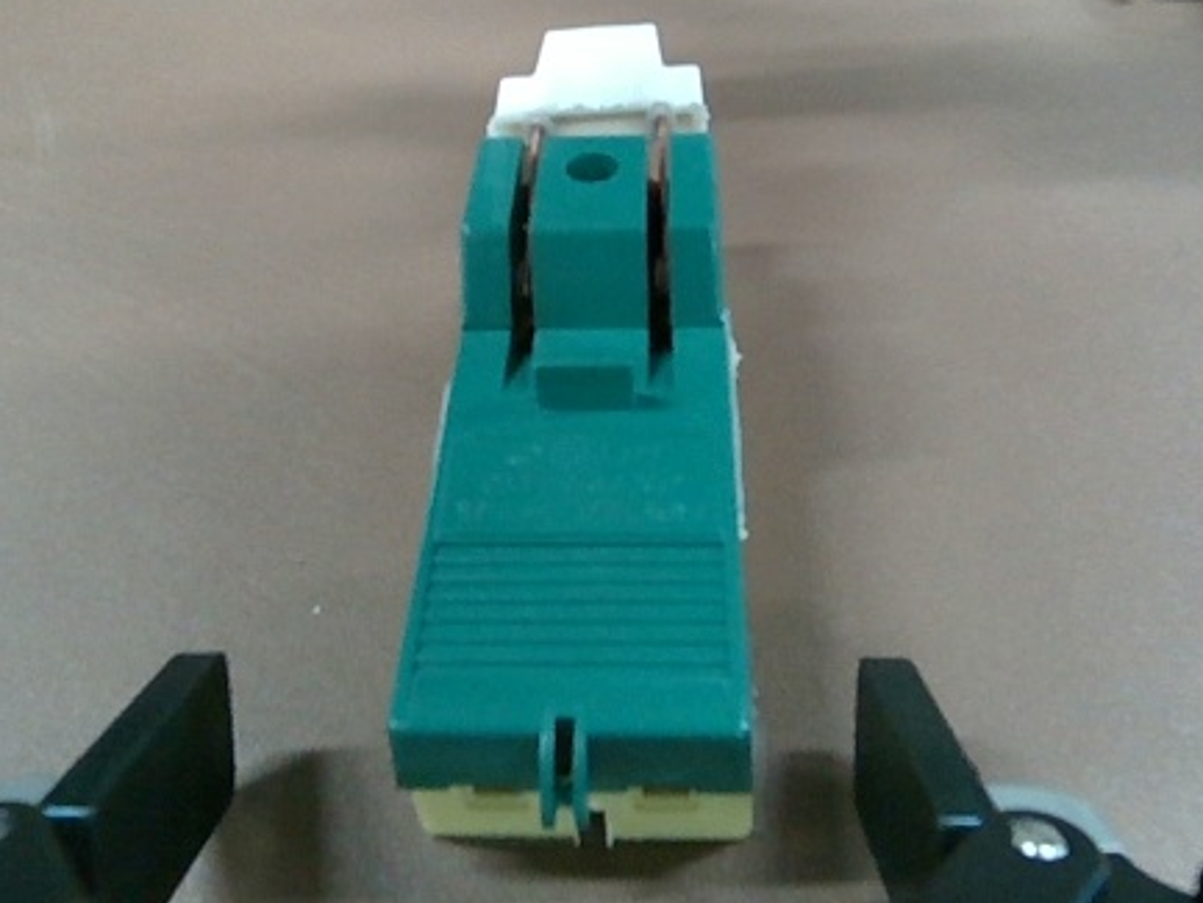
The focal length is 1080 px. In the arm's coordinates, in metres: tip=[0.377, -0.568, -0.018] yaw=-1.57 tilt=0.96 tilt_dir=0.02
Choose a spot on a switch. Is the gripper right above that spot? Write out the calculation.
Switch: pixel (587, 501)
Spot straight below the gripper: (541, 721)
Error right in the image ≈ 0.010 m
Error up in the image ≈ 0.010 m
Image right, in the arm's axes = (cos(yaw), sin(yaw)) = (cos(-1.57), sin(-1.57)) = (0.001, -1.000)
Image up, in the arm's axes = (-sin(yaw), cos(yaw)) = (1.000, 0.001)
Move = error right × image right + error up × image up = 0.010 × (0.001, -1.000) + 0.010 × (1.000, 0.001) = (0.010, -0.010) m
Goal = tip + move = (0.377, -0.568) + (0.010, -0.010) = (0.387, -0.578) m
Length of the move = √(0.010² + (-0.010)²) = 0.014 m
Lined up (within 0.02 m)? 0.014 < 0.02, so yes
